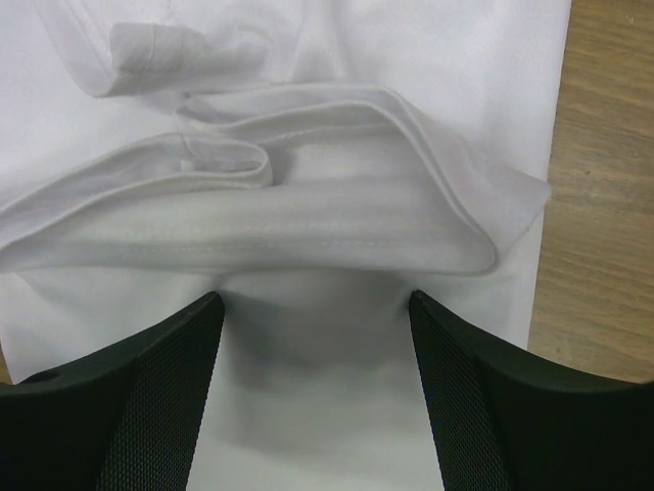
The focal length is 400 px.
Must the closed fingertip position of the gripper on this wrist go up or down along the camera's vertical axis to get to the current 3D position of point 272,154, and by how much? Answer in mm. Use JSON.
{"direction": "up", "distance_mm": 52}

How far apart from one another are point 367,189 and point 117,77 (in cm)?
9.2

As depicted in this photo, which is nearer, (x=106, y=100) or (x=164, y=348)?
(x=164, y=348)

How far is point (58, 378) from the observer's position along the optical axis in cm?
7.3

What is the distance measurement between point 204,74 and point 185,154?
28 mm

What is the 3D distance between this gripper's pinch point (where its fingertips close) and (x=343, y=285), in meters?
0.013

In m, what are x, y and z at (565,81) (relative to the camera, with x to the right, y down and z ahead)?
(0.078, -0.055, 0.132)

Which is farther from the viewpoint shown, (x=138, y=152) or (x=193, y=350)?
(x=138, y=152)

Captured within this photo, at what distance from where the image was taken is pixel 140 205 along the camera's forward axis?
14.1cm

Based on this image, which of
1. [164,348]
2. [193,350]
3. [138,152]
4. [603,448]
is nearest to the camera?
[603,448]

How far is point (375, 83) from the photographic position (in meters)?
0.138

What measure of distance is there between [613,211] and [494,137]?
50mm

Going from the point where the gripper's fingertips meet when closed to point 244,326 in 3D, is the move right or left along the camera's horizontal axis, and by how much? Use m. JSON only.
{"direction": "left", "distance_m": 0.027}

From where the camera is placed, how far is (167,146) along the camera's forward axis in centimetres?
13.9

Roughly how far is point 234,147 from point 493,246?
9.4 cm

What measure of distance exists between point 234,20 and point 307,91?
0.036 metres

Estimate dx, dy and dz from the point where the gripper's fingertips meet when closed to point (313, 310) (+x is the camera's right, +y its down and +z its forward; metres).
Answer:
(0.000, 0.004, 0.004)

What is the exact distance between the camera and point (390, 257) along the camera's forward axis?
0.142m

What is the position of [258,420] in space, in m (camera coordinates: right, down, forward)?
(-0.030, 0.073, 0.169)

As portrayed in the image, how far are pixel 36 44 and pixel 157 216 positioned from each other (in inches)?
3.12

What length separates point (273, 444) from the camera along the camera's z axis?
17.1 cm

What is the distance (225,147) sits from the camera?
138mm

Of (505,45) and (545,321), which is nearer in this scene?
(505,45)

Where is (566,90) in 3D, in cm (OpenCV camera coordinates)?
(7.9, -5.2, 13.2)

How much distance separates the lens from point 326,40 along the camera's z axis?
13.5 cm

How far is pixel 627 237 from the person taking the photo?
0.140 m

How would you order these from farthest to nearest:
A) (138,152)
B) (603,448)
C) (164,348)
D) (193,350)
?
(138,152) → (193,350) → (164,348) → (603,448)
